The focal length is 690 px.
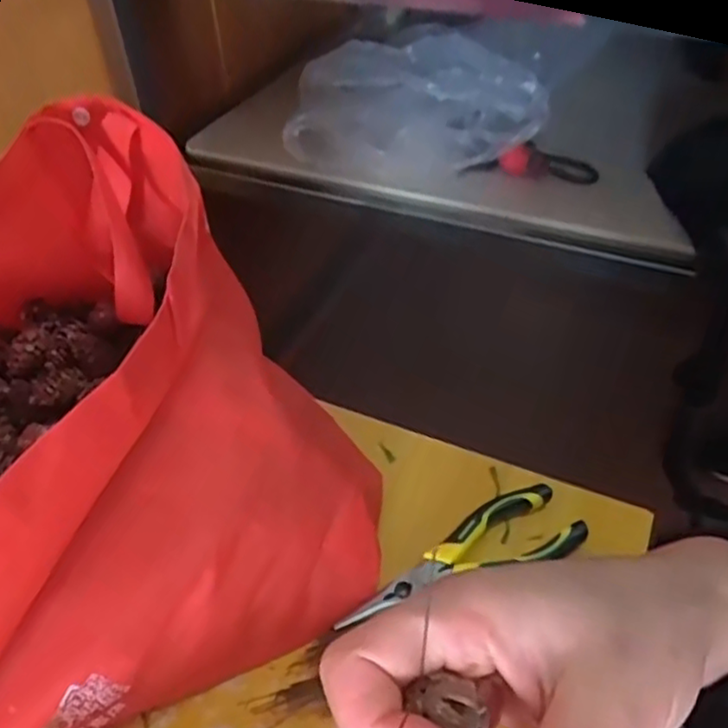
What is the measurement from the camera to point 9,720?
26.8cm

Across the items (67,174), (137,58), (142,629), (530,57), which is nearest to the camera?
(142,629)

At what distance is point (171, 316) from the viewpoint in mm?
300

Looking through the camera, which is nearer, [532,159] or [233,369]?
[233,369]

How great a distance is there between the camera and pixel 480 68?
2.024 feet

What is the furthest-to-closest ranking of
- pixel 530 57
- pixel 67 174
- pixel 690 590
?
pixel 530 57
pixel 67 174
pixel 690 590

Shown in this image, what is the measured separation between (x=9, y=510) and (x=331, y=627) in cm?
20.7

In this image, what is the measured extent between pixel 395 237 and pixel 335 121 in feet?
0.425

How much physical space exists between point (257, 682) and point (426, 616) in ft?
0.786

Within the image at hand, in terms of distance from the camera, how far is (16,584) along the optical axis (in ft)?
0.822

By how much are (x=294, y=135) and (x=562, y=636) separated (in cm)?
49.9

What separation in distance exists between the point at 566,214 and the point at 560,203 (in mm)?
15

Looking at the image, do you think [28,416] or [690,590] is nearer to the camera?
[690,590]

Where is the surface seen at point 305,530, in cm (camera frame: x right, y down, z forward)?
(-3.1, 9.0, 36.9)

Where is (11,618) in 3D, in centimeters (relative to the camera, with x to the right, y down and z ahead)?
(-13.1, 9.5, 25.5)

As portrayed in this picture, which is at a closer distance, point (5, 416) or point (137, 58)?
point (5, 416)

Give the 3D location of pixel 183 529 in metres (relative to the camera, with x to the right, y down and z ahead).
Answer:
(-0.086, 0.079, 0.326)

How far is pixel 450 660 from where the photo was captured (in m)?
0.173

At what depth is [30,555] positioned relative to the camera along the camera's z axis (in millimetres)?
253

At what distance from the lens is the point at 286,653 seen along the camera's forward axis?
38.2 centimetres

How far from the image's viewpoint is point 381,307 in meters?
0.829

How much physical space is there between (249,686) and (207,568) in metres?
0.093

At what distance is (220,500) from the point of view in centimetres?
34.3
